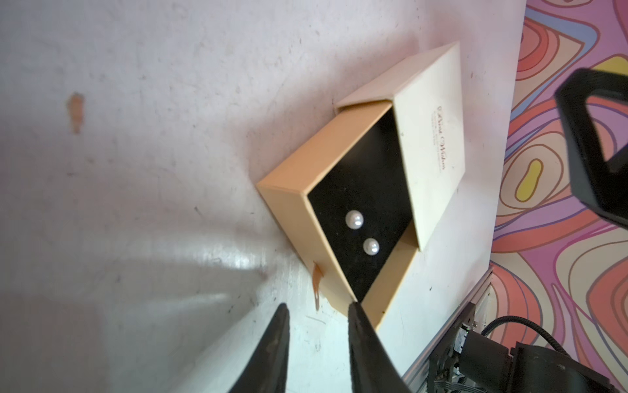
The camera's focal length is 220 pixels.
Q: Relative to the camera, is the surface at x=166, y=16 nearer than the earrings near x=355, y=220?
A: yes
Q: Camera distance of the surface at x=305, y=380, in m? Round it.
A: roughly 0.13 metres
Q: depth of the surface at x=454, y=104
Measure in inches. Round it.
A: roughly 6 inches
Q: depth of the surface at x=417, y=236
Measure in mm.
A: roughly 134 millimetres
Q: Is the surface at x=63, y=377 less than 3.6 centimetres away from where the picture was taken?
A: no
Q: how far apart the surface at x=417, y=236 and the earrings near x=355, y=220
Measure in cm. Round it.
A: roughly 6 centimetres
